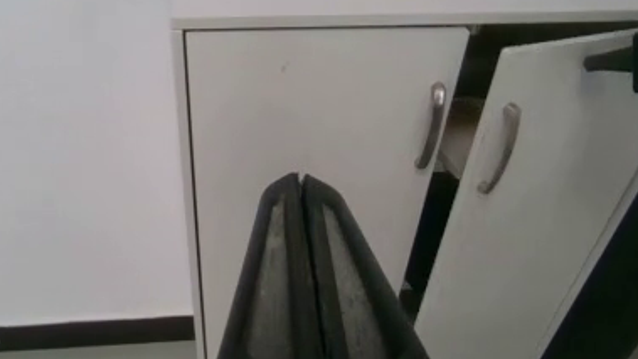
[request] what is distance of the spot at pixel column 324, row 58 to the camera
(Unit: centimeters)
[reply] 47.4 centimeters
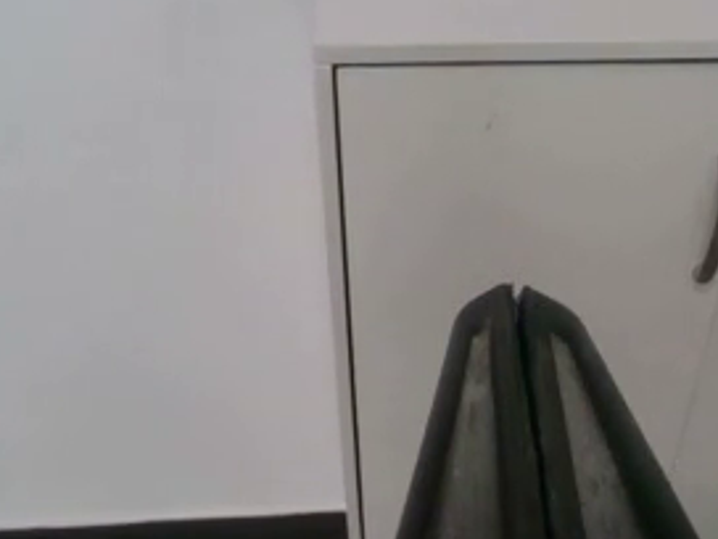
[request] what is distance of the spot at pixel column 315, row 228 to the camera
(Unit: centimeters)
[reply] 83.7 centimeters
